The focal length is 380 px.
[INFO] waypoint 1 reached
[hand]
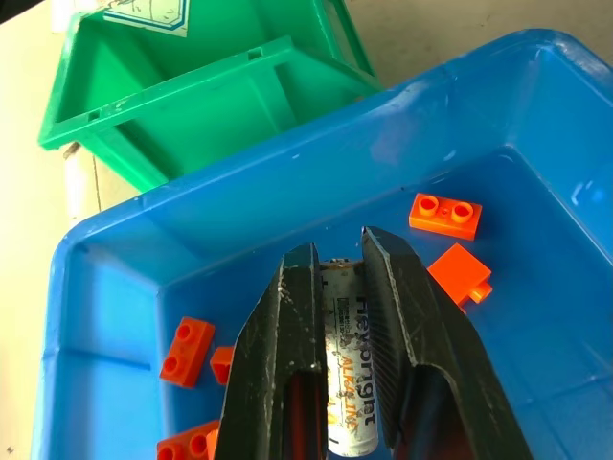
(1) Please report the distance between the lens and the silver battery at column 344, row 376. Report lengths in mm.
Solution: 87 mm.
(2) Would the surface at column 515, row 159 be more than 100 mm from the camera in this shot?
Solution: Yes.
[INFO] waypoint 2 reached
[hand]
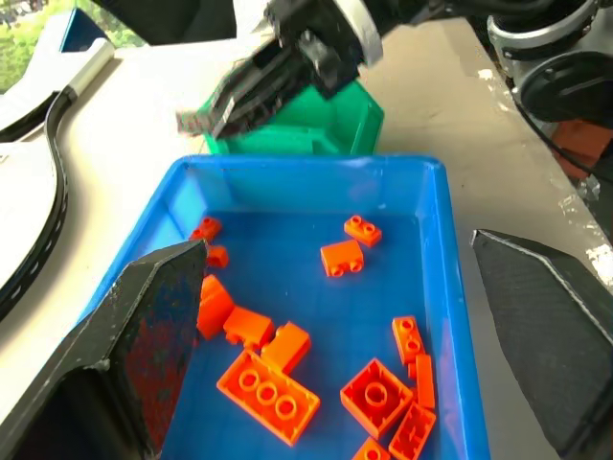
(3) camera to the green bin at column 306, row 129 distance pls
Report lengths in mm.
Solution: 334 mm.
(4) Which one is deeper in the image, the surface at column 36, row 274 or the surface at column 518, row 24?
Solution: The surface at column 36, row 274.
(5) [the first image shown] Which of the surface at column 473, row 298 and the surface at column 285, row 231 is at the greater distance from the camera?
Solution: The surface at column 285, row 231.
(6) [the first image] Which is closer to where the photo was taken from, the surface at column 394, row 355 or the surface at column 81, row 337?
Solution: The surface at column 394, row 355.
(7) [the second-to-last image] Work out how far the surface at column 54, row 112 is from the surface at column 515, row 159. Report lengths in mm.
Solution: 232 mm.
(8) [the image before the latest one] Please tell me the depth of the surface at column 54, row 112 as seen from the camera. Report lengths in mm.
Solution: 188 mm.
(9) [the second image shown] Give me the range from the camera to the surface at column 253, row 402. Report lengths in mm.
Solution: 232 mm.
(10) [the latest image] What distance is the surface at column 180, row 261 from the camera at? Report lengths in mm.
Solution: 81 mm.
